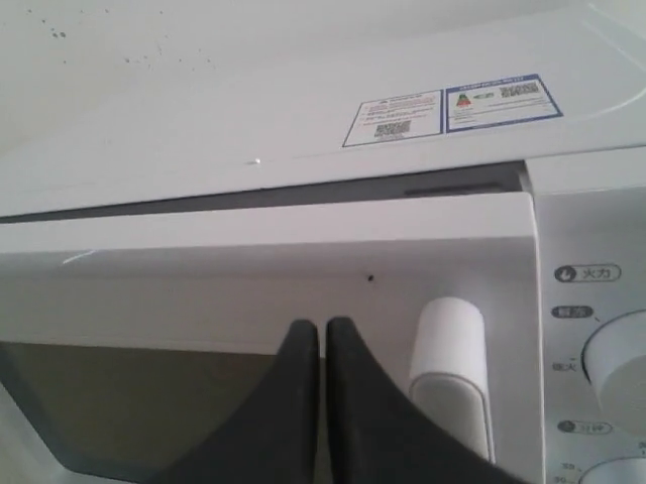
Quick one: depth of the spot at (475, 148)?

about 19.2 centimeters

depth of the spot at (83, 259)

about 18.5 centimeters

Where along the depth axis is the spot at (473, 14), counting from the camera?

about 40.4 centimeters

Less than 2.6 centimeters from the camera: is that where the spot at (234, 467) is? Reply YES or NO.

NO

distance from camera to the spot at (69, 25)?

about 49.9 centimeters

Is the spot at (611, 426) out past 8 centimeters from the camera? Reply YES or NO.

YES

